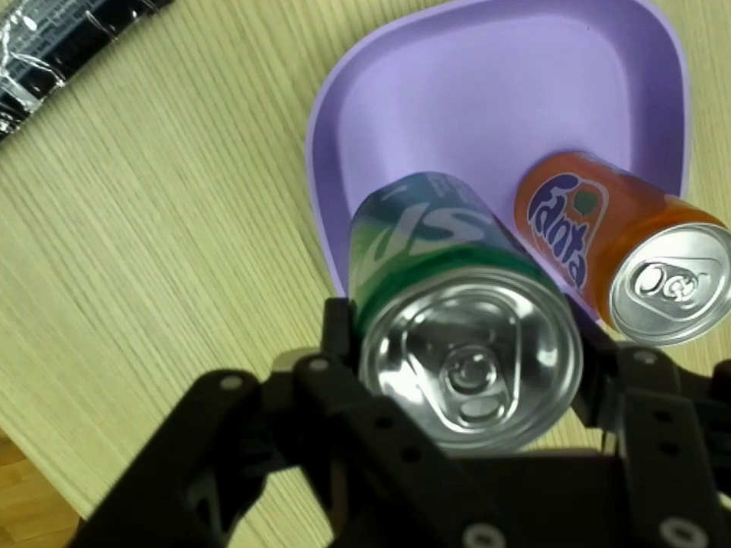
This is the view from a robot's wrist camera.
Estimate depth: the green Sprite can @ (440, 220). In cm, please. 16.6
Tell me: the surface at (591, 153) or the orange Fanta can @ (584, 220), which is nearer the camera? orange Fanta can @ (584, 220)
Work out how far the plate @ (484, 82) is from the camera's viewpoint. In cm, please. 28.0
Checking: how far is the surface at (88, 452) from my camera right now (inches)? 14.2
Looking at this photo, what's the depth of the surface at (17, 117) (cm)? 25.3
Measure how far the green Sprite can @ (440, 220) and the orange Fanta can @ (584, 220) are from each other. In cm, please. 10.2
